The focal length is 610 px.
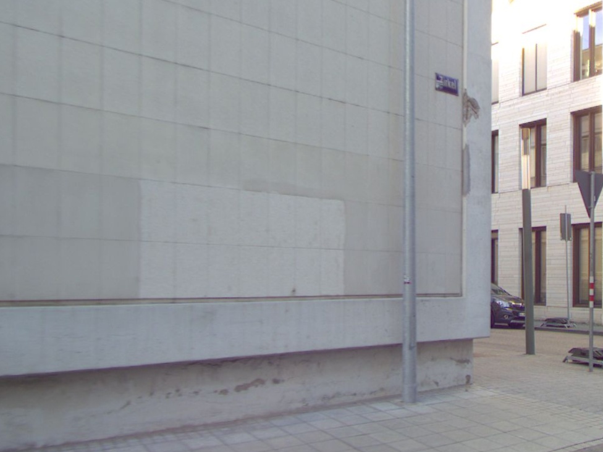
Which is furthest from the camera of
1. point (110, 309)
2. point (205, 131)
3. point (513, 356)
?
point (513, 356)

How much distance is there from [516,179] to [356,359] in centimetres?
1951

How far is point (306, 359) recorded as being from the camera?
632 centimetres

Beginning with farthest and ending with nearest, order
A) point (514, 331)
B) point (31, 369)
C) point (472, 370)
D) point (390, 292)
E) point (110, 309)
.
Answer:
1. point (514, 331)
2. point (472, 370)
3. point (390, 292)
4. point (110, 309)
5. point (31, 369)

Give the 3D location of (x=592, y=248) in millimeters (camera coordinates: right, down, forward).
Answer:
(10648, 765, 21289)

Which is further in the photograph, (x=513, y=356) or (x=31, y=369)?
(x=513, y=356)

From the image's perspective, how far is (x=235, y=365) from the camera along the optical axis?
588cm

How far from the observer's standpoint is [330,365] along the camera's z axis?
21.3 ft

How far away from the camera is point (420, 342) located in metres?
7.16

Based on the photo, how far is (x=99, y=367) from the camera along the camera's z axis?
5186 millimetres

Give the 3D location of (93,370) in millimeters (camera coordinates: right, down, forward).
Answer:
(-1686, 1153, 5243)

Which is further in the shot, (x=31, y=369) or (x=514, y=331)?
(x=514, y=331)

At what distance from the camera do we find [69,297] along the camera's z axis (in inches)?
200

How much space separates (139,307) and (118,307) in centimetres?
17

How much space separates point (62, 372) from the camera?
201 inches

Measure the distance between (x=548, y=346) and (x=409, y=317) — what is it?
8.29m

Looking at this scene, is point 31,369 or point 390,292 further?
point 390,292

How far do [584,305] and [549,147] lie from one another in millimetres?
6033

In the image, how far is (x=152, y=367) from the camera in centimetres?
550

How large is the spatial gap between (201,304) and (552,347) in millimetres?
10076

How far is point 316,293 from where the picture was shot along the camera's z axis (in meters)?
6.32

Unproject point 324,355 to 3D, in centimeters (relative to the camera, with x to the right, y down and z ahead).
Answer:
(24, 133, 644)

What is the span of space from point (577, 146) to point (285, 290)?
63.8ft
